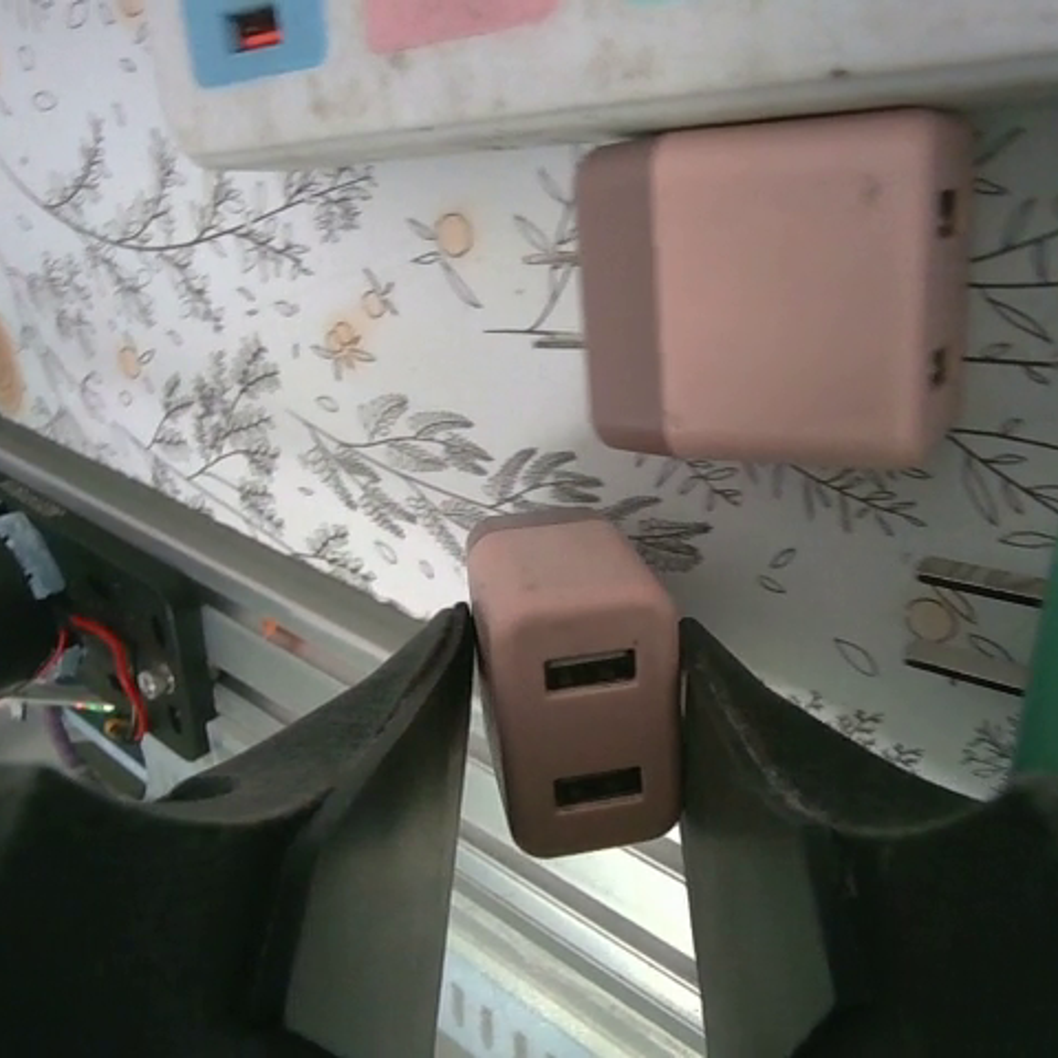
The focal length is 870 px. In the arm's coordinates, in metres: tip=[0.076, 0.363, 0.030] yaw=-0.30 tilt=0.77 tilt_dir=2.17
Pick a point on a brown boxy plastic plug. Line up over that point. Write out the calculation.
Brown boxy plastic plug: at (578, 622)
Spot straight below the gripper: (635, 592)
Gap right in the picture ≈ 0.017 m (measured in the arm's xy plane; from this camera angle, the point appears left of the landing spot)
Gap up in the picture ≈ 0.018 m (measured in the arm's xy plane; from this camera angle, the point appears below the landing spot)
Picture right, in the arm's axes = (cos(yaw), sin(yaw)) = (cos(-0.30), sin(-0.30)) = (0.955, -0.296)
Picture up, in the arm's axes = (-sin(yaw), cos(yaw)) = (0.296, 0.955)
Move = gap right * picture right + gap up * picture up = 0.017 * (0.955, -0.296) + 0.018 * (0.296, 0.955) = (0.022, 0.012) m
Target = tip + move = (0.076, 0.363) + (0.022, 0.012) = (0.098, 0.375) m
Length of the move = sqrt(0.022^2 + 0.012^2) = 0.025 m
Lined up to begin with (within 0.02 m)? 0.025 >= 0.02, so no
